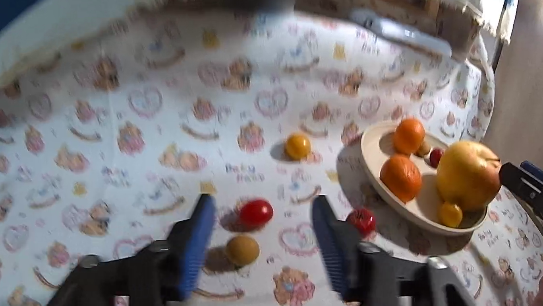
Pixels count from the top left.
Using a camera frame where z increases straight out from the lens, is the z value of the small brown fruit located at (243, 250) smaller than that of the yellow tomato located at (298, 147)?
Yes
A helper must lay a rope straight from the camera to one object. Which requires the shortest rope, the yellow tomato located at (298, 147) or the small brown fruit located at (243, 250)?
The small brown fruit
